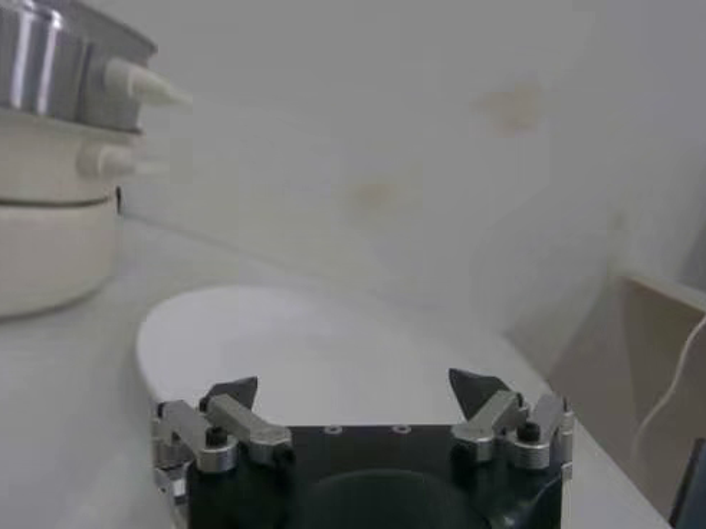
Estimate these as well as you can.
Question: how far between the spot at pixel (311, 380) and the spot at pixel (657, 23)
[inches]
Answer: 27.7 inches.

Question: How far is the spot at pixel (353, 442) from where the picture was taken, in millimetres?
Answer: 155 millimetres.

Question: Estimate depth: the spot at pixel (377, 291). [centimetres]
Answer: 74.6 centimetres.

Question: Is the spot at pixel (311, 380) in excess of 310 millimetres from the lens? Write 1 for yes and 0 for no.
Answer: 1

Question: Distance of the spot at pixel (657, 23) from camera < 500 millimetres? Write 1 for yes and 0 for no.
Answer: 0

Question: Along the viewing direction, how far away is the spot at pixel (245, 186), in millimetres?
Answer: 707 millimetres.

